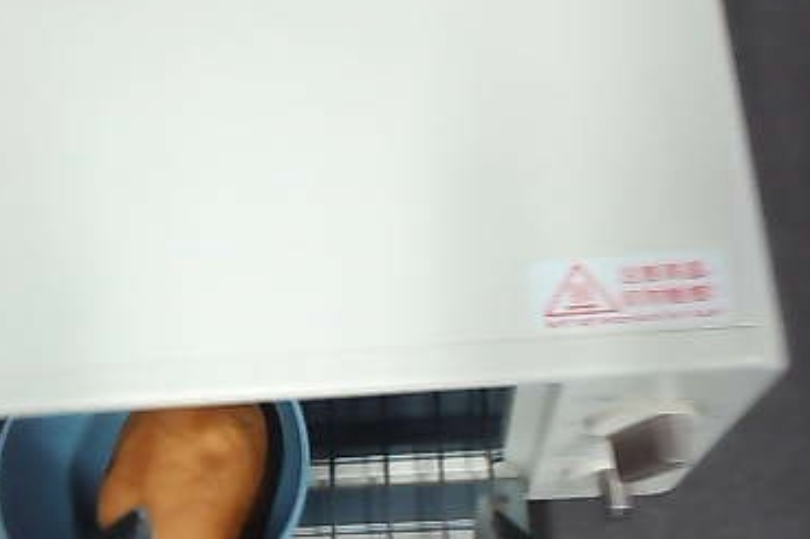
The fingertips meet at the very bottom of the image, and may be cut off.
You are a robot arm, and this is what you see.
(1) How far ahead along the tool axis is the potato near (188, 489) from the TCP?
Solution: 8.0 in
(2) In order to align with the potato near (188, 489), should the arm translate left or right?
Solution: left
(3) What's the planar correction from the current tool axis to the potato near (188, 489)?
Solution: left 1.9 in / down 4.3 in
